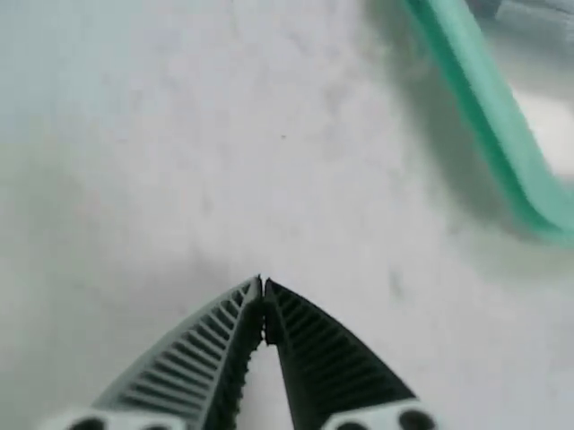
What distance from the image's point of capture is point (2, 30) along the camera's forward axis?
18.4cm

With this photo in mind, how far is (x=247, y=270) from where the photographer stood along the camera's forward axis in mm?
145

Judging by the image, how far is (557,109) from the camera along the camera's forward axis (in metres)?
0.140

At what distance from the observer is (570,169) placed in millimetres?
137

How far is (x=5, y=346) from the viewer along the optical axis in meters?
0.156

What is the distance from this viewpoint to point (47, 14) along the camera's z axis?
181mm

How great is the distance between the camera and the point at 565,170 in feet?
0.449

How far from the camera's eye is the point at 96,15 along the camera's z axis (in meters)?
0.176

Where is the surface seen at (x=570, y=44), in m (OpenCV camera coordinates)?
(0.102, -0.061, 0.145)

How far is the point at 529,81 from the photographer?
0.145 m
